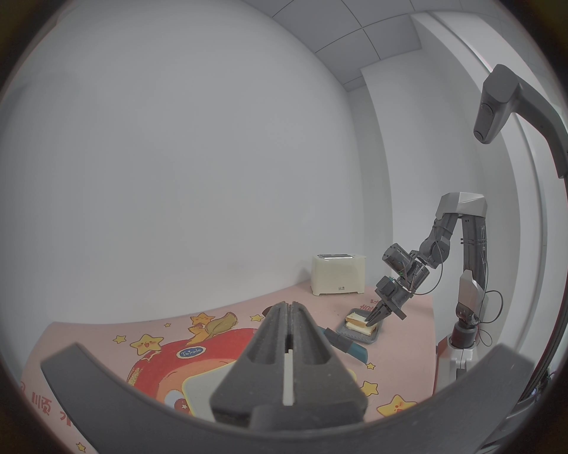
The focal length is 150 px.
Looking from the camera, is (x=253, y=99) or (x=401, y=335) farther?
(x=253, y=99)

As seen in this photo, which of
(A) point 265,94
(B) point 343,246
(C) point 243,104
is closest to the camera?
(C) point 243,104

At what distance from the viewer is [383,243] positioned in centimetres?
130.9

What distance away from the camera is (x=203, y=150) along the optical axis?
45.1 centimetres

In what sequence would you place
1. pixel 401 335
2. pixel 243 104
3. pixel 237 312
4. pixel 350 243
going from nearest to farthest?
pixel 401 335 → pixel 237 312 → pixel 243 104 → pixel 350 243

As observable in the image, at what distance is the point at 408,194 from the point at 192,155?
1451mm

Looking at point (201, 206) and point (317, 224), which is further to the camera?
point (317, 224)

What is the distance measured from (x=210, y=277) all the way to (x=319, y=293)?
1.389 feet

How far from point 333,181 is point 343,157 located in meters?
0.33

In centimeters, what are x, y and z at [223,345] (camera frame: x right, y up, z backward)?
(-13.9, -27.7, -28.7)

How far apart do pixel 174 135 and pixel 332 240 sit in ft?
3.22

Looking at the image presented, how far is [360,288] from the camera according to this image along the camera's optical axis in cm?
59.0

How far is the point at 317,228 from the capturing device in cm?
87.7

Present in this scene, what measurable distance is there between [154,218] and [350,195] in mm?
1301

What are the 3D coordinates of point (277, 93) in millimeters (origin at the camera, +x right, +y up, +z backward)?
(-37, 745, -691)

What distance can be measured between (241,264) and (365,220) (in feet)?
4.46

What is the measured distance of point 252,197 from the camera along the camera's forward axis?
0.59m

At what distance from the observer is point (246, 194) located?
1.864 ft

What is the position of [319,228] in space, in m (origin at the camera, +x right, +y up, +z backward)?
(0.210, -0.011, -0.895)

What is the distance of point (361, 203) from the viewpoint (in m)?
1.40

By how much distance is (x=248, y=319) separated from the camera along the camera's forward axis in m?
0.41

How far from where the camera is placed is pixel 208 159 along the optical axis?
0.46 m

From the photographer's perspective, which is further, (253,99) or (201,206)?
(253,99)
